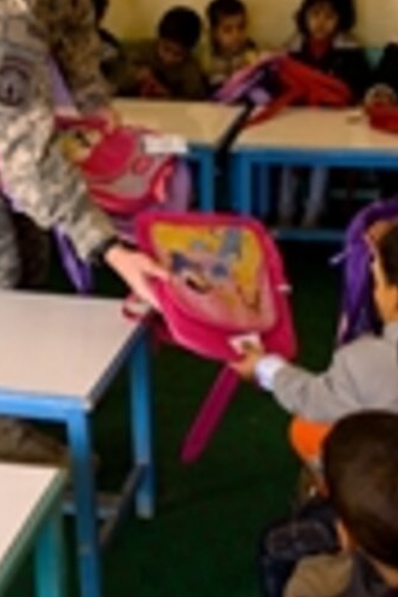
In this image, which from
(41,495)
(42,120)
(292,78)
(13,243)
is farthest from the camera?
(292,78)

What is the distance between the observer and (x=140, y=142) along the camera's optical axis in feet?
8.90

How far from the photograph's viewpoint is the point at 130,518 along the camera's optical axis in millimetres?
2811

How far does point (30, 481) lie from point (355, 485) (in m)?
0.53

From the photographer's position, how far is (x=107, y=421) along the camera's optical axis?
10.6 ft

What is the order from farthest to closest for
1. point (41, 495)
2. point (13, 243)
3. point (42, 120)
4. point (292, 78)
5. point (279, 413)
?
point (292, 78)
point (279, 413)
point (13, 243)
point (42, 120)
point (41, 495)

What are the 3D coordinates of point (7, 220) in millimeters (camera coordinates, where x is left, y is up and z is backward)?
(397, 163, -2610)

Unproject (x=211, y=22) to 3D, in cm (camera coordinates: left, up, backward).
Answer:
(-5, 99, -450)

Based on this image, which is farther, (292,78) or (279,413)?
(292,78)

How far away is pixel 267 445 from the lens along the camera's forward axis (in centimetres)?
309

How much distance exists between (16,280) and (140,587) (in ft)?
2.26

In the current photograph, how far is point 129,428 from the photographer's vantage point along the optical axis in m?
3.18

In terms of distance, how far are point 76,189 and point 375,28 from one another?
260 centimetres

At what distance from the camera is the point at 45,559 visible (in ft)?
6.44

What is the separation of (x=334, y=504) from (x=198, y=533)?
1.10m

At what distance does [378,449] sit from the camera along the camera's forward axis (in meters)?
1.63

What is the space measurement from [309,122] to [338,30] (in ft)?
1.83

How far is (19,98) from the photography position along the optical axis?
220 cm

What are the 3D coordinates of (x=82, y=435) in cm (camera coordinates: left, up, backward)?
(20, -24, -222)

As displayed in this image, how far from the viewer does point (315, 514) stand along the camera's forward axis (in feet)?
7.05

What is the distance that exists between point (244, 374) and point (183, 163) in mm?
847

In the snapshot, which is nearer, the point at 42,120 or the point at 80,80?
the point at 42,120

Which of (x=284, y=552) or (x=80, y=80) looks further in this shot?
(x=80, y=80)
